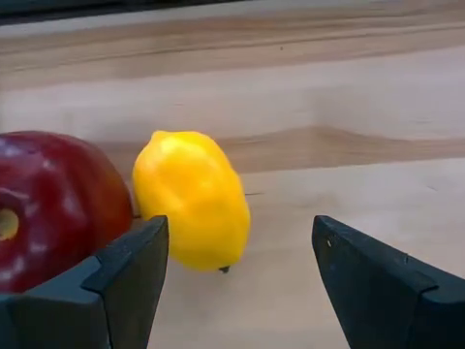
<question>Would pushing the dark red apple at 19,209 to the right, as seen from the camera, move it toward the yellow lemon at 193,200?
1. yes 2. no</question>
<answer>1</answer>
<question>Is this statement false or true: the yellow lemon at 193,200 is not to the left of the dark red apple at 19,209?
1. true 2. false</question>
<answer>1</answer>
